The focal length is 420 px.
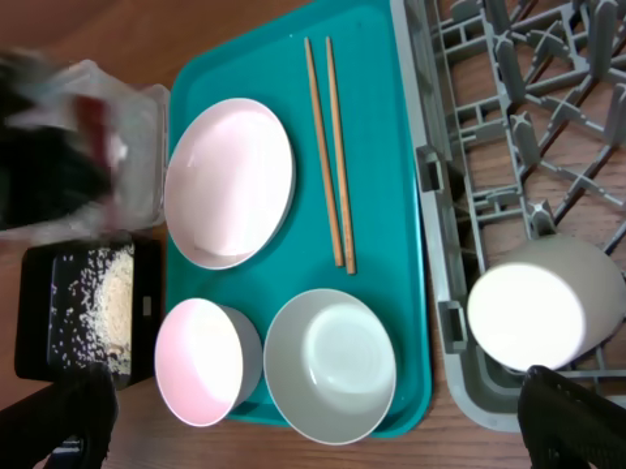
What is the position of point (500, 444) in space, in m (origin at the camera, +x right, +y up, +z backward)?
(0.137, -0.154, -0.307)

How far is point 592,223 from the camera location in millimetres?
290

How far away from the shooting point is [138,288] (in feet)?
1.606

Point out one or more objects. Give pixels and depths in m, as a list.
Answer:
- tiny white cup (543,313): 0.207 m

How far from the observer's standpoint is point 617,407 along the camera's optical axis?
0.234 ft

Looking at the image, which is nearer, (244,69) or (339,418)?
(339,418)

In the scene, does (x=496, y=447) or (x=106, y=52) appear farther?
(x=106, y=52)

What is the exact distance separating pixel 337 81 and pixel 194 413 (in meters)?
0.354

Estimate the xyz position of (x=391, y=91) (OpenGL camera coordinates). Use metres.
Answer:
(0.072, 0.130, -0.383)

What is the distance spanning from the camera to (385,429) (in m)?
0.341

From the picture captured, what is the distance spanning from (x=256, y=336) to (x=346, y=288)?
0.106m

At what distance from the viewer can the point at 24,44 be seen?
2.633 feet

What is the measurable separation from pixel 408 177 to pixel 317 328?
0.520 feet

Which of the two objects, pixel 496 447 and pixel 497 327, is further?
pixel 496 447

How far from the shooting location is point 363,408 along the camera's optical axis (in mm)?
351

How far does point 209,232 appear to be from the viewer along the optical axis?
48.0cm

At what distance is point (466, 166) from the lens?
0.332m

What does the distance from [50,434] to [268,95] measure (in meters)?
0.432
